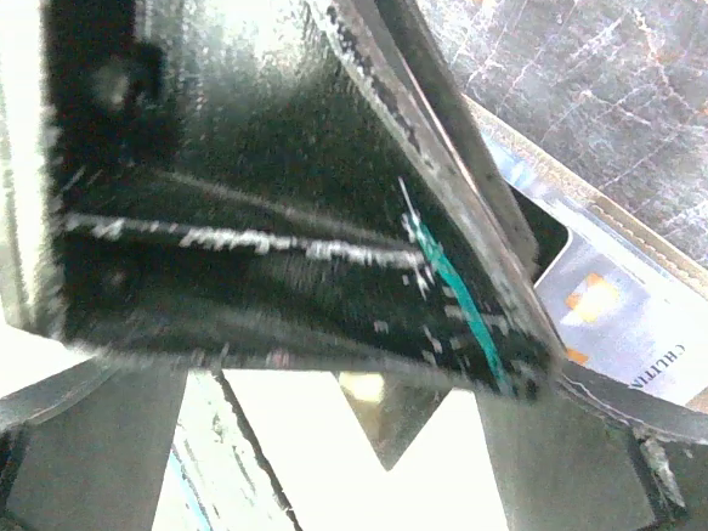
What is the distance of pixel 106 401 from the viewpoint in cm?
9.2

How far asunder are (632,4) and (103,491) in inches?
6.07

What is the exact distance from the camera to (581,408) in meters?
0.083

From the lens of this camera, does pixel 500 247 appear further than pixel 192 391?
No

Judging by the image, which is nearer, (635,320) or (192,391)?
(635,320)

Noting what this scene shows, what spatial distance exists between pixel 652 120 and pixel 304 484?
0.591 ft

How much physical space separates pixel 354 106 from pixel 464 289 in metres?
0.032

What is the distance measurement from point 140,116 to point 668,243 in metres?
0.123

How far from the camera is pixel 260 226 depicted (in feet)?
0.234

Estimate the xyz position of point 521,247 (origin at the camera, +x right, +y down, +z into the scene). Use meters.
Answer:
(0.035, -0.004, 0.113)

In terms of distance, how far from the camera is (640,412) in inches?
3.13

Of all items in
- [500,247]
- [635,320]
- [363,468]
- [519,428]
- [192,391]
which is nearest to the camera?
[500,247]

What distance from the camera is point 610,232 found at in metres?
0.137

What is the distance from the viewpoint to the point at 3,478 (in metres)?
0.063

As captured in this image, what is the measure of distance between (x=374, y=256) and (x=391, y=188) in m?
0.011

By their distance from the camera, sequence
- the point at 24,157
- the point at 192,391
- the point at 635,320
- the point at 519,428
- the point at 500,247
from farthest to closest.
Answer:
1. the point at 192,391
2. the point at 635,320
3. the point at 519,428
4. the point at 500,247
5. the point at 24,157

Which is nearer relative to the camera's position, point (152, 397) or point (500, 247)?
point (500, 247)

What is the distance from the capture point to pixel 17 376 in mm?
356

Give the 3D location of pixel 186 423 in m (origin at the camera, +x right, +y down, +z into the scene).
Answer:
(-0.083, 0.078, 0.257)

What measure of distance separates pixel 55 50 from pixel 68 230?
22 mm

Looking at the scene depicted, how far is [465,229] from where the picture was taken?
2.86 inches

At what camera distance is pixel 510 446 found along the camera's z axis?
4.51 inches

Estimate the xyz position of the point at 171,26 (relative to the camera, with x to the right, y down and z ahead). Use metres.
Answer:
(-0.021, -0.028, 0.060)
